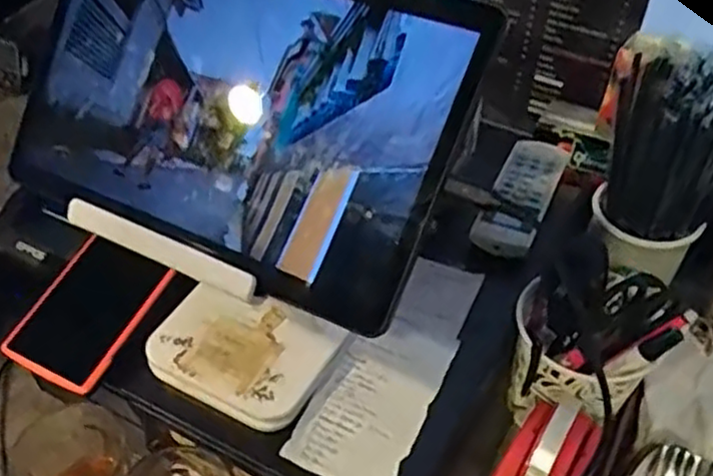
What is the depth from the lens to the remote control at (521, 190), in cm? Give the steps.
Opposite edges: (543, 141), (491, 255)
Actual size across the view ≈ 10.3 cm
Apparent size = sqrt((543 - 491)^2 + (255 - 141)^2) = 125 px
Focal length ≈ 690 px
Depth = focal length * actual size / apparent size = 690 * 10.3 / 125 = 56.9 cm
